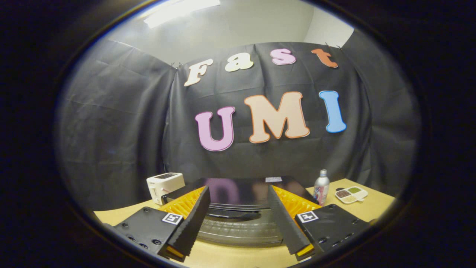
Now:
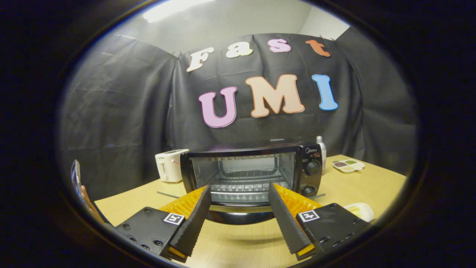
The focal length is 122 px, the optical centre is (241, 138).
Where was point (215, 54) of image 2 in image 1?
[214, 66]
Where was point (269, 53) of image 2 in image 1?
[271, 66]
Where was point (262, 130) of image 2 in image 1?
[262, 157]
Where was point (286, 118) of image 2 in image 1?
[289, 144]
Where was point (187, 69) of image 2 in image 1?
[185, 83]
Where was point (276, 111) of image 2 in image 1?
[277, 136]
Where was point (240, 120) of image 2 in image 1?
[237, 145]
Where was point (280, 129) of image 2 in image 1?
[282, 156]
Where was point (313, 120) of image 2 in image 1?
[318, 145]
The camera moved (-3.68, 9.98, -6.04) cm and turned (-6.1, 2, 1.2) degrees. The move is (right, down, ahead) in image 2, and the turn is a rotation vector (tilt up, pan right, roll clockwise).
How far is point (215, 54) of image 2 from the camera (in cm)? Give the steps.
Match in image 1: (214, 66)
Lens distortion: too large to triangulate
Depth ≈ 78.6 cm
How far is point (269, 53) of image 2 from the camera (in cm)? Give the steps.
Match in image 1: (271, 66)
Lens distortion: too large to triangulate
Depth ≈ 67.7 cm
